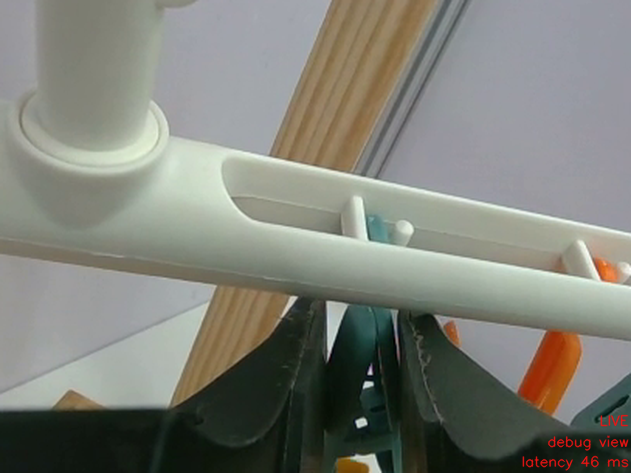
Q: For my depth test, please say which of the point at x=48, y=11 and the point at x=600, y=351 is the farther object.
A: point at x=600, y=351
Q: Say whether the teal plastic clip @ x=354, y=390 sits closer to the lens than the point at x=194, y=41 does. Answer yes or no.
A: yes
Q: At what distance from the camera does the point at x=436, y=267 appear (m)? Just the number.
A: 0.111
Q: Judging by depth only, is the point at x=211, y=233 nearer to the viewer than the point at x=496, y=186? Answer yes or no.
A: yes
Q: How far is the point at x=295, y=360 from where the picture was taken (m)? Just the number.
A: 0.098
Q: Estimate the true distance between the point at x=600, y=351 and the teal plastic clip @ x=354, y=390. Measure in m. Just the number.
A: 0.700
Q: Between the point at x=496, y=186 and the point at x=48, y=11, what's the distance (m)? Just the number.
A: 0.720
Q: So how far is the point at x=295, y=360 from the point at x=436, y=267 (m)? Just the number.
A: 0.032
